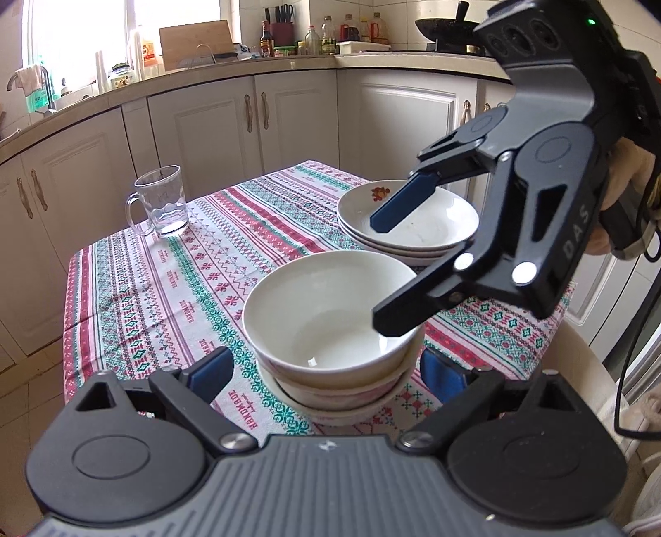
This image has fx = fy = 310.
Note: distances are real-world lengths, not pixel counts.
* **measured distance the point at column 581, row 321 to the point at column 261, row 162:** 1259 millimeters.
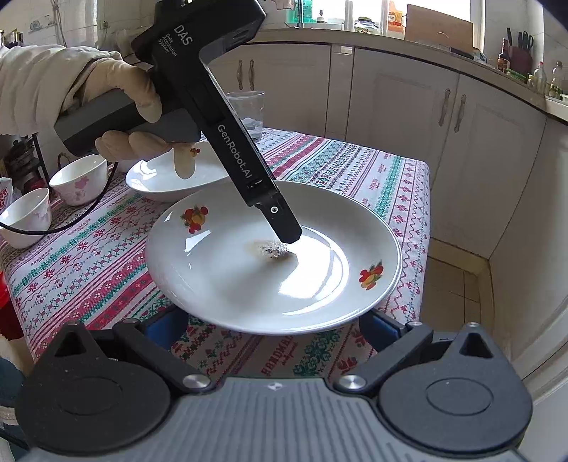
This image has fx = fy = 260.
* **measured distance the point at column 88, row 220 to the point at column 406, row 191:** 456 millimeters.
